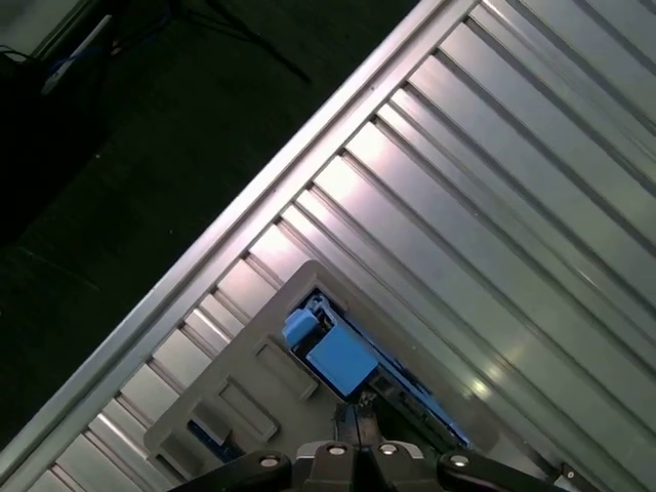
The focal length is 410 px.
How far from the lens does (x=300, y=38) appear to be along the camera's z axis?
1148mm

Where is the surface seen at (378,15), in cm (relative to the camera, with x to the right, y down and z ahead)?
(14.5, -67.2, 115.2)

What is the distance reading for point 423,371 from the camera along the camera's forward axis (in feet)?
1.098

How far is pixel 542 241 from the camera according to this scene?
0.341 m

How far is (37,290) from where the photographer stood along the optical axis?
111.2cm

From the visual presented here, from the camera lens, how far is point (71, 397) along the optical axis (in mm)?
330

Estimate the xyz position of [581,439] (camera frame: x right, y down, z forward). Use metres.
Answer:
(0.214, 0.159, 0.338)

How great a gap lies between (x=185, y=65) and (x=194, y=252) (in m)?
1.004

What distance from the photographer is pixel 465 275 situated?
0.340m

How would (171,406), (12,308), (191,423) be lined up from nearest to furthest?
(191,423), (171,406), (12,308)

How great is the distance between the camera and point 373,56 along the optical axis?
0.344m

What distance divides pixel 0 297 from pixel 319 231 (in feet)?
3.915

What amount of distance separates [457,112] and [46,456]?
1.465ft

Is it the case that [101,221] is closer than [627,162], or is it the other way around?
[627,162]

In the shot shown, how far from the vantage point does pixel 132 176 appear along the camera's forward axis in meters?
1.126

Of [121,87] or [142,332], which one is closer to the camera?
[142,332]

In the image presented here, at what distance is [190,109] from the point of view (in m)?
1.134

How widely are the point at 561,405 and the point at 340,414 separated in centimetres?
27.1

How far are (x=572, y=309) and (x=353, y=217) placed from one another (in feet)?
0.660

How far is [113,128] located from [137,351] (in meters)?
1.011

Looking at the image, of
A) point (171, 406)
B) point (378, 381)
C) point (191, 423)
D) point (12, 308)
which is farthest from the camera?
point (12, 308)

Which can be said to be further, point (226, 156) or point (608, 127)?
point (226, 156)

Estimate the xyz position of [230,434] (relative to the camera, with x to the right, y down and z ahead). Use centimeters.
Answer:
(-7.8, 14.7, 32.3)
